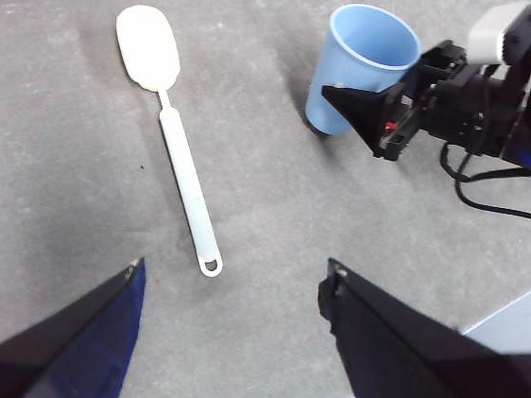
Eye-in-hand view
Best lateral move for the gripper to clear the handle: right.
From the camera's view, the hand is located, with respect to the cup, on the left.
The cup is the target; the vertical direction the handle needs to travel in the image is up.
